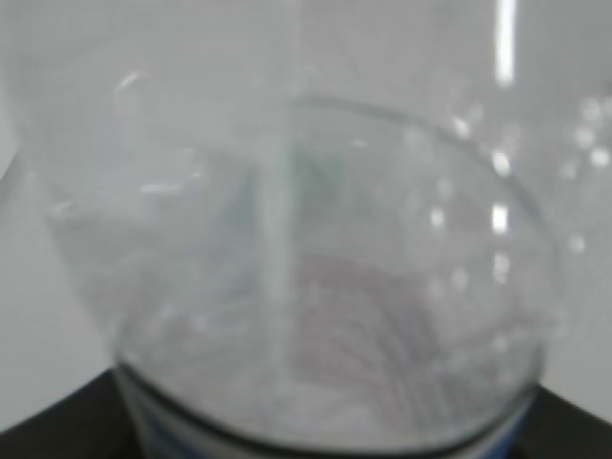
So how far is point (76, 305) from point (574, 356)? Use centimetres. Just the number.
=> 39.9
So how far is point (1, 367) from point (47, 394)? Use centimetres. Just the number.
=> 4.7
So how far is point (30, 273) from point (40, 240)? Use centimetres. Just the number.
=> 3.6
Estimate the camera's range to point (40, 240). Use centimetres. Just the number.
=> 44.3
Can you tell how far point (574, 356) is from the camera? Use centimetres. Just the number.
=> 35.5
Depth reading at point (47, 394)? Use centimetres. Just the number.
=> 35.5
I want the one farther from the camera, point (30, 273) or point (595, 389).
=> point (30, 273)
